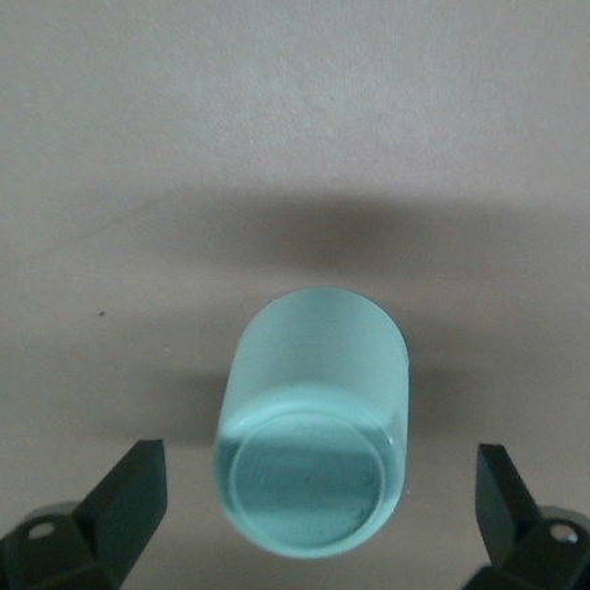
What side-to-side motion aligns the claw with the mint-green cup at column 314, row 462 (meters)? Use signs: + is right.

-0.003

How far off is the mint-green cup at column 314, row 462 from whoever took this picture (meters)?

0.151

